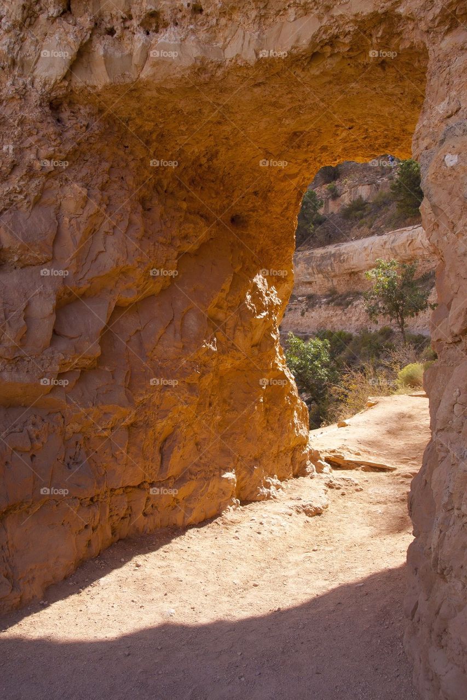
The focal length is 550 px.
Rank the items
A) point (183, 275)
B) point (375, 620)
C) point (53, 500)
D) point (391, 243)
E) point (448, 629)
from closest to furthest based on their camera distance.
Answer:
point (448, 629)
point (375, 620)
point (53, 500)
point (183, 275)
point (391, 243)

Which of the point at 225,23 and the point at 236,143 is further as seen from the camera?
the point at 236,143

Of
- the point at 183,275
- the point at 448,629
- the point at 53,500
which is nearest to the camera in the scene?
the point at 448,629

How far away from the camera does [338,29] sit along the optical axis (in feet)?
12.2

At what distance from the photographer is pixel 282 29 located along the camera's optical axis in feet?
12.8

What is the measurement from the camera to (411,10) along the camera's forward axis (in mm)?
3406

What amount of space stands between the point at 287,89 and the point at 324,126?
2.71 feet

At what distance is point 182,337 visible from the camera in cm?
548

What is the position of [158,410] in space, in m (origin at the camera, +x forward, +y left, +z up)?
(5.30, 0.72, -0.58)

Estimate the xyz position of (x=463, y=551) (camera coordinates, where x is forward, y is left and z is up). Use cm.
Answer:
(273, -113, -99)

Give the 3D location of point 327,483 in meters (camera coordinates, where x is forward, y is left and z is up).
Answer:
(7.11, -1.21, -1.71)

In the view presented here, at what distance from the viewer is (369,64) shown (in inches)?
158

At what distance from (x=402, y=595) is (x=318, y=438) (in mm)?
5323

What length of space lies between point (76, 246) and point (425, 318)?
60.6 ft

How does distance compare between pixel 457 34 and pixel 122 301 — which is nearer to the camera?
pixel 457 34

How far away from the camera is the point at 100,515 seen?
4.87m

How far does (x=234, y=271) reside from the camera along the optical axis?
241 inches

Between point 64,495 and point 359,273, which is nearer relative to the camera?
point 64,495

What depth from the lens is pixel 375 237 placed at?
2423 cm

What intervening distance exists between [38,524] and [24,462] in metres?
0.52

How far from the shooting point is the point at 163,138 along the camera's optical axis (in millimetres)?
5016

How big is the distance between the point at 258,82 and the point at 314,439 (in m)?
6.13

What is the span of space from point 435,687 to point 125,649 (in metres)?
1.95
